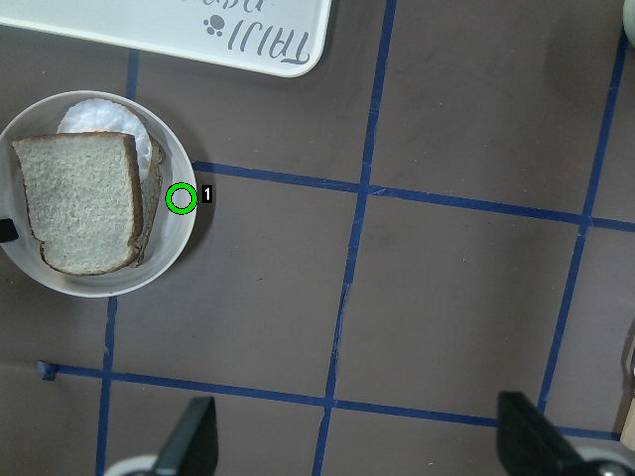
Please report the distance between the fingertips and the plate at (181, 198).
About 14.0 inches
